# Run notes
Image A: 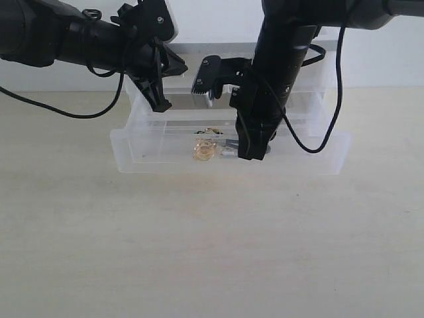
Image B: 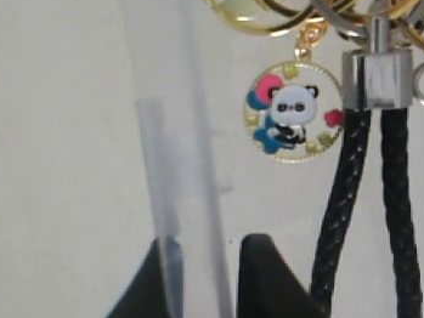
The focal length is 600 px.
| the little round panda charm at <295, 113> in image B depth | 14.4 centimetres |
